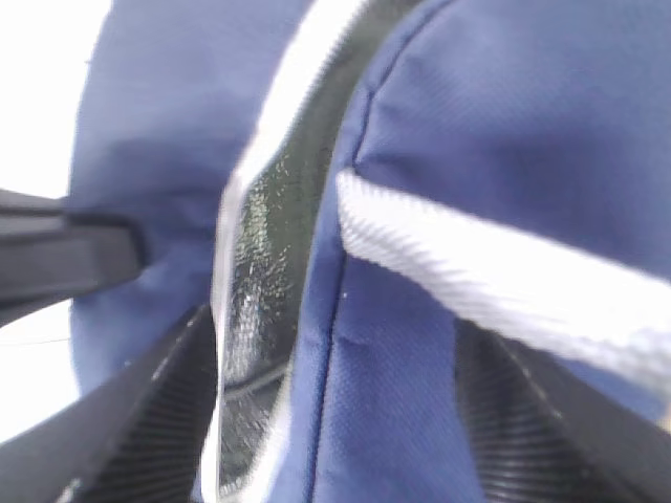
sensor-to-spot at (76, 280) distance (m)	0.186
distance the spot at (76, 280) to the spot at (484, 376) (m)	0.151
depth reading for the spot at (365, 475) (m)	0.124
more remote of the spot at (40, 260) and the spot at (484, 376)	spot at (40, 260)
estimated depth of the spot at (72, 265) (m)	0.184
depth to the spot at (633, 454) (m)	0.064
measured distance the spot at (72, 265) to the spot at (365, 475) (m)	0.126
